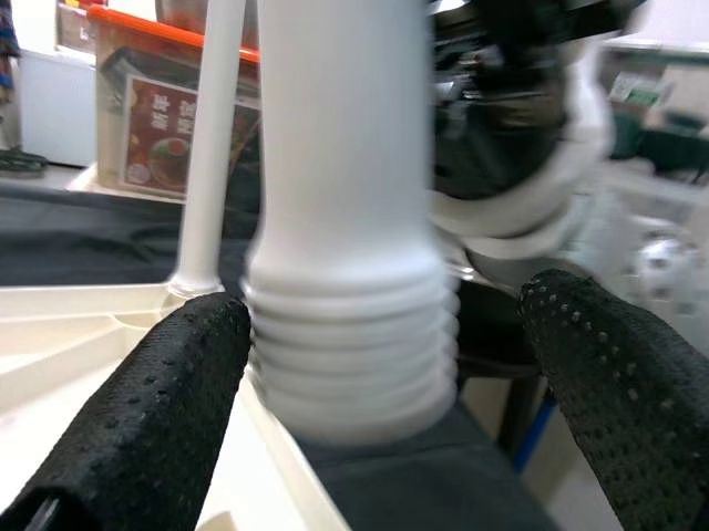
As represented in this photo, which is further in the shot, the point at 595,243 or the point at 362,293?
the point at 595,243

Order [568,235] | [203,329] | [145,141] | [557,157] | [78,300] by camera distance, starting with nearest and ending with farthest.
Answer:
1. [203,329]
2. [557,157]
3. [568,235]
4. [78,300]
5. [145,141]

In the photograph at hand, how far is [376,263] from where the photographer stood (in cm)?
8.6

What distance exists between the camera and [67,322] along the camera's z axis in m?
0.359

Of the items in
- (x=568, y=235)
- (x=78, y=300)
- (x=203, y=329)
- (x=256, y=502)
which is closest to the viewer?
(x=203, y=329)

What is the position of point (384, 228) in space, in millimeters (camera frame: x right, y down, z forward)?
(5, -7, 87)

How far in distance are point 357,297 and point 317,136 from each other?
0.100 feet

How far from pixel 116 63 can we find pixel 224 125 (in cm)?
41.6

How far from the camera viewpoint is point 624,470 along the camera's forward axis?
0.069m

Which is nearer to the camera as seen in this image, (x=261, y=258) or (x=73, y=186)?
(x=261, y=258)

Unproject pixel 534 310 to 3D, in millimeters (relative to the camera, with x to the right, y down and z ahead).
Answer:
(37, 10, 95)

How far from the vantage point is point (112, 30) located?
2.259 ft

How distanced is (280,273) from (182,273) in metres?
0.380

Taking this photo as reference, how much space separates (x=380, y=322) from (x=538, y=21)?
0.073 m

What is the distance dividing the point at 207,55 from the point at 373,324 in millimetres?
417

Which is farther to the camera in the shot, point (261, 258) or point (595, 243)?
point (595, 243)

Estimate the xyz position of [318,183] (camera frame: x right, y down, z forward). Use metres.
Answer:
(-0.007, -0.015, 0.085)

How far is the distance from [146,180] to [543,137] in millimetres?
773

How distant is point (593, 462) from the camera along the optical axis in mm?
76

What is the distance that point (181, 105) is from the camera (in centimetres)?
75.1

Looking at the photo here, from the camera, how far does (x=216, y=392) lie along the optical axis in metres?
0.077

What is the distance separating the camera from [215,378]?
0.252 feet

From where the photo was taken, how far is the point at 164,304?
0.412 meters
